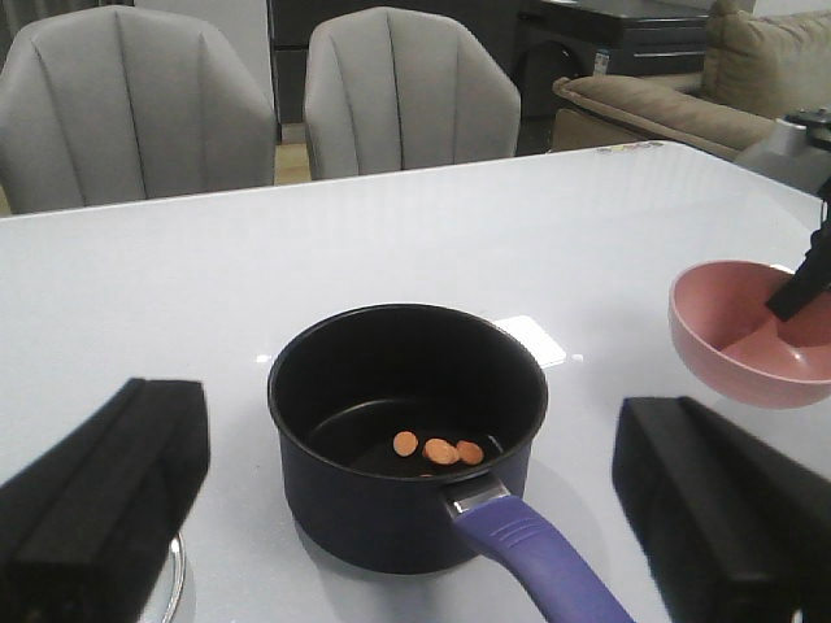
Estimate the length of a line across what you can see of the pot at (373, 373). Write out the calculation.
True span ~ 14.1 cm
Edges: (305, 531), (529, 451)
Span in pixels = sqrt((529 - 305)**2 + (531 - 451)**2) = 238 px
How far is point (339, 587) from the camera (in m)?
0.359
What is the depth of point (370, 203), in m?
0.818
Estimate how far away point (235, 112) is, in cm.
114.1
